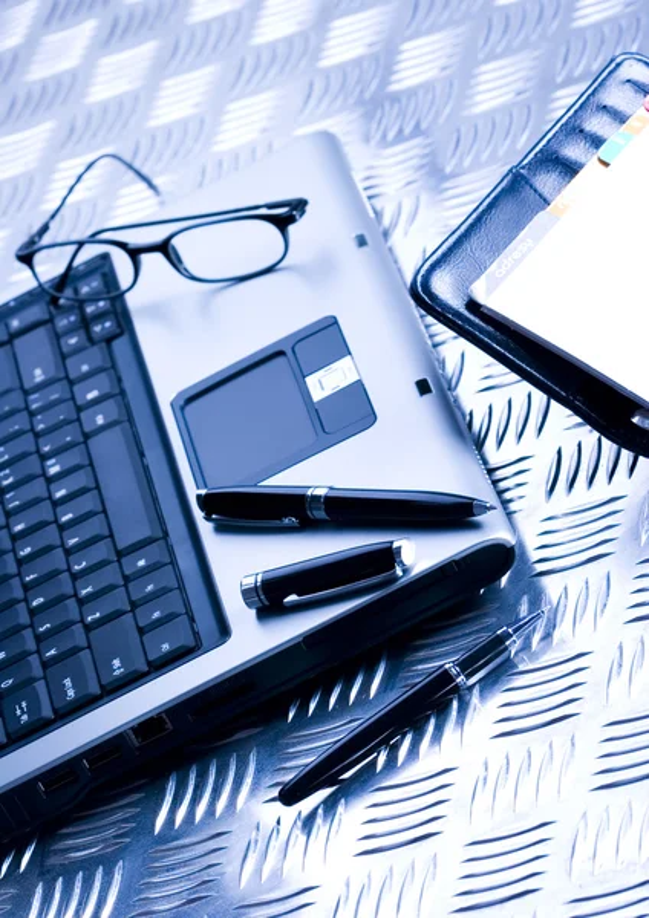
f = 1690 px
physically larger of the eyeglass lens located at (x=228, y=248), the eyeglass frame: the eyeglass frame
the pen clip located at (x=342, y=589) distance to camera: 69 cm
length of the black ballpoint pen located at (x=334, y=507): 12 cm
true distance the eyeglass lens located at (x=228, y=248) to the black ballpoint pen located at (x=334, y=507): 16 cm
